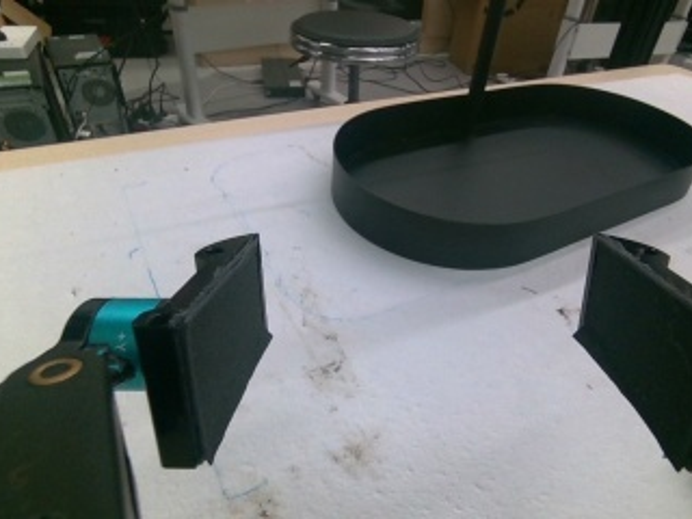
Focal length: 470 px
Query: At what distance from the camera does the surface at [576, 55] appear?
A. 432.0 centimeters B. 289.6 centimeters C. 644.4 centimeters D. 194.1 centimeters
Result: D
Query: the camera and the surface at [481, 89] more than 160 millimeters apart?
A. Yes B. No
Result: A
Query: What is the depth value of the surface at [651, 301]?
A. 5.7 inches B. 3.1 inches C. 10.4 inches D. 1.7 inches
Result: B
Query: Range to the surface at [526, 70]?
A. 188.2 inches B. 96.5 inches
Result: B
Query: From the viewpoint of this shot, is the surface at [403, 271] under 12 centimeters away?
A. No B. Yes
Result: A
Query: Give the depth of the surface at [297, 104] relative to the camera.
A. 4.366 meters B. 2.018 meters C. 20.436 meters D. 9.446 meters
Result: B
